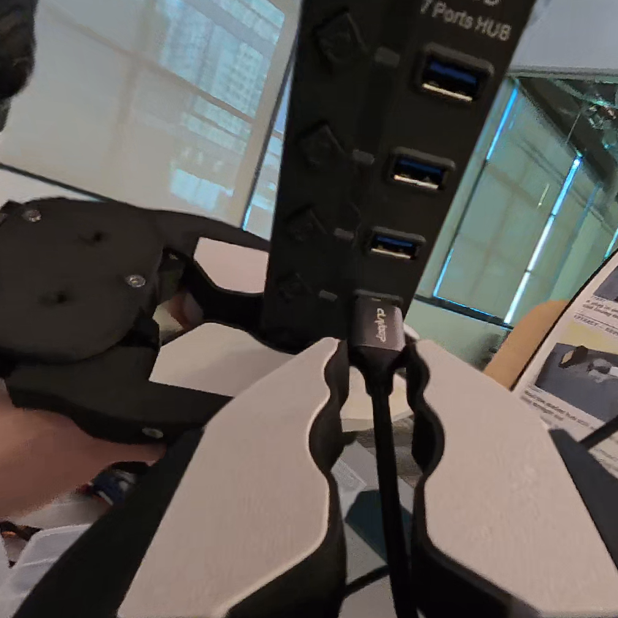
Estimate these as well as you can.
Prompt: Which one's nearer, pixel (437, 603) or pixel (528, 422)?
Response: pixel (437, 603)

Prompt: Can you tell me whether pixel (282, 497) or pixel (20, 120) is closer to the camera?
Response: pixel (282, 497)

Prompt: Which one is closer to the lens, pixel (424, 220) or pixel (166, 240), in this image?
Response: pixel (424, 220)

Prompt: what depth is pixel (41, 555) at
Answer in meters. Digits only.
Response: 0.302

